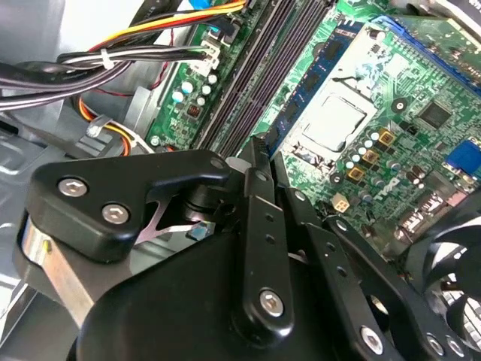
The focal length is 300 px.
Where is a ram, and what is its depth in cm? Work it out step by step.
Location: (313, 86)
Endpoints: (267, 144), (350, 23)
Apparent span = √((350 - 267)² + (144 - 23)²) = 147 px
Real span ≈ 7.3 cm
Depth = focal length × real span / apparent span = 300 × 7.3 / 147 = 14.9 cm
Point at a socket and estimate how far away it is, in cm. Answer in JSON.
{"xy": [334, 120], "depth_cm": 22.3}
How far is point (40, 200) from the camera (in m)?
0.069
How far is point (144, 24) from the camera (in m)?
0.146
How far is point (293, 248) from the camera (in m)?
0.107
